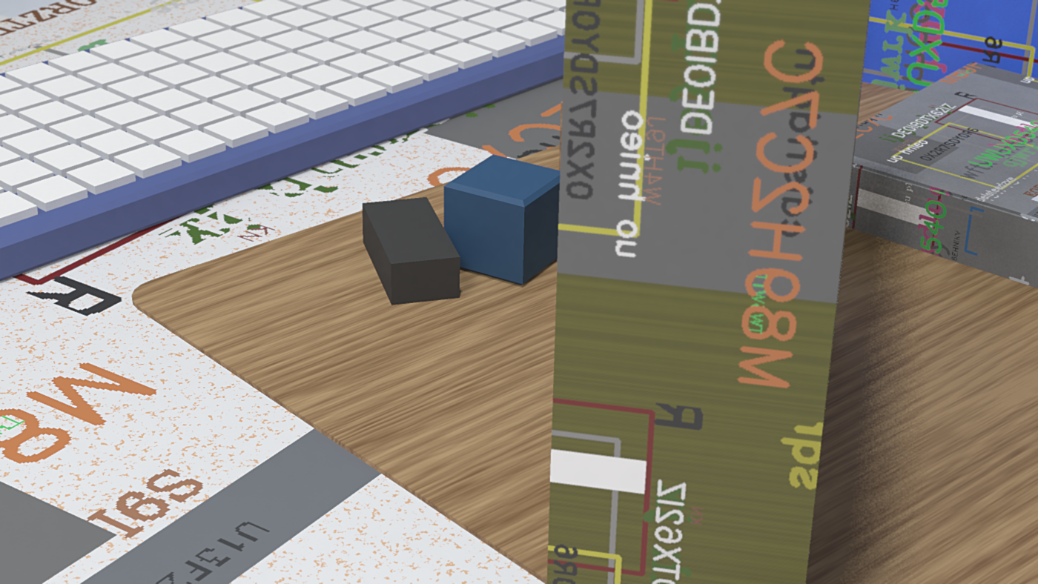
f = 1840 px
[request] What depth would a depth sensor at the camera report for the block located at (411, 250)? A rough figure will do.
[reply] About 56 cm from the camera.
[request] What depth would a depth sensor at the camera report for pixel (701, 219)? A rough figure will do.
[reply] About 36 cm from the camera.
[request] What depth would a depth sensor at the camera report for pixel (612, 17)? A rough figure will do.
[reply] About 35 cm from the camera.
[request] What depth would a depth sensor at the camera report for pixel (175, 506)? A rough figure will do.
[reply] About 46 cm from the camera.
